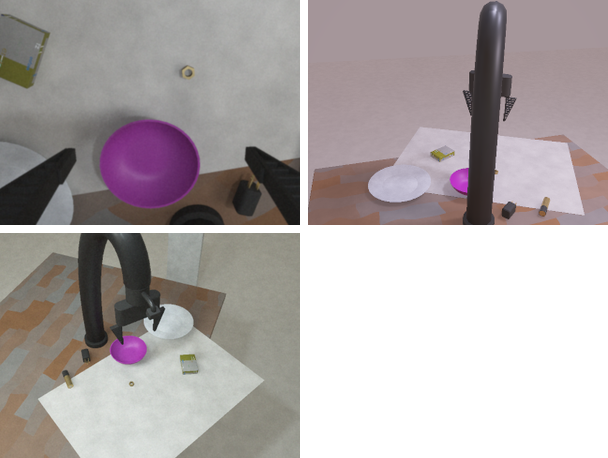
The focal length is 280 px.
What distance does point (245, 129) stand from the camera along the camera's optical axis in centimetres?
39.5

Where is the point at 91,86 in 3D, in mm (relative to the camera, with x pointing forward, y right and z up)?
(380, -80, 35)

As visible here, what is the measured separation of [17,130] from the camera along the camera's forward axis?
1.325 feet

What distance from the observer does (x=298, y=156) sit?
16.03 inches

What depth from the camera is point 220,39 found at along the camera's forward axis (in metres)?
0.355

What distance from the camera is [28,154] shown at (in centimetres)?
40.1

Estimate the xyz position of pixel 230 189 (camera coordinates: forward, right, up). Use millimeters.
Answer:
(430, 125, -120)

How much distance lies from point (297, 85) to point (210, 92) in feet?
0.381

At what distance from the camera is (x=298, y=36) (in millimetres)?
351

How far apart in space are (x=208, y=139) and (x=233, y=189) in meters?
0.097

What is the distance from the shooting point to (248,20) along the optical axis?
0.346 m

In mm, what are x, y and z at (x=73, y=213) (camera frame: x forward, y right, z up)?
(451, -124, -163)

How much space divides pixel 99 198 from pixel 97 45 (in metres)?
0.237

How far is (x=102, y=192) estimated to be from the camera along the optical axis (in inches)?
17.20

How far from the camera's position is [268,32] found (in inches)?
13.80

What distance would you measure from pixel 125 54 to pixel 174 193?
0.209 meters

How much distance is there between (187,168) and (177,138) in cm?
4.6
